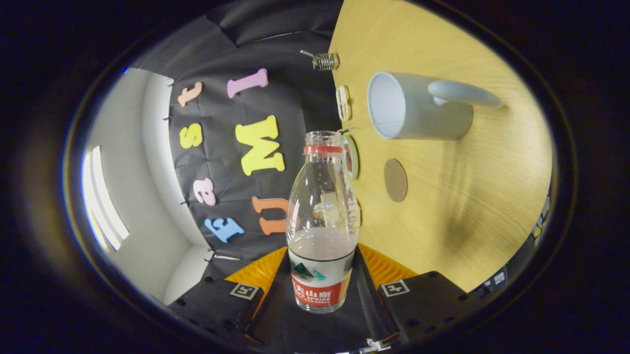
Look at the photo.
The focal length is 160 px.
- Which one is closer up, the grey-blue cup at x=418, y=110 or the round teal-rimmed disc at x=350, y=156?
- The grey-blue cup.
- closest to cam between the round brown coaster at x=395, y=180 and the spot at x=419, y=232?
- The spot at x=419, y=232.
- checking depth order, the spot at x=389, y=173 or the spot at x=203, y=257 nearer the camera?
- The spot at x=389, y=173.
